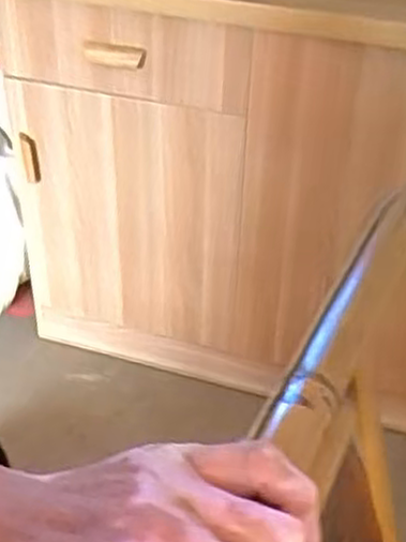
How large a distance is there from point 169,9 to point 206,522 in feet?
3.021

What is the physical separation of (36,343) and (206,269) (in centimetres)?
47.0

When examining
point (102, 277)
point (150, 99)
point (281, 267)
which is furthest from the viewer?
point (102, 277)

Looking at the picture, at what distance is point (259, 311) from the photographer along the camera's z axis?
55.86 inches

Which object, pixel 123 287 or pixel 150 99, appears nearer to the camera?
pixel 150 99

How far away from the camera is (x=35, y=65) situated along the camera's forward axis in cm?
125.9

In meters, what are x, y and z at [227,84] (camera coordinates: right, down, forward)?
(0.033, -0.260, 1.160)

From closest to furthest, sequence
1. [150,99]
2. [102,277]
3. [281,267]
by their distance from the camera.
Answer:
[150,99], [281,267], [102,277]

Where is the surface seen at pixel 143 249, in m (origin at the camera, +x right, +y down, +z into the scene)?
(-0.106, -0.037, 1.431)

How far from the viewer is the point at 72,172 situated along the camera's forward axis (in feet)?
4.502

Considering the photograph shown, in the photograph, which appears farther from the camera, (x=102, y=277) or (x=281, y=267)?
(x=102, y=277)

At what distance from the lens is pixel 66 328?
63.20 inches

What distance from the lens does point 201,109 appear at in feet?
3.979

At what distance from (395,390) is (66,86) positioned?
0.724 meters

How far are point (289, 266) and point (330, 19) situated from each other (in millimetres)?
445

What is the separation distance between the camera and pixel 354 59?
3.470 ft

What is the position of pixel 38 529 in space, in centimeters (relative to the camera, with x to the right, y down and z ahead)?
(-6.0, 9.4, 29.2)

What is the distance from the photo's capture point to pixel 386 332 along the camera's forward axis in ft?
4.044

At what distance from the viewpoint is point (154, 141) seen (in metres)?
1.280

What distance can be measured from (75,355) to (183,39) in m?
0.741

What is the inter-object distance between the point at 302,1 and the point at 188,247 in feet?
1.553

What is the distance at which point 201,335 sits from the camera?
1486 millimetres
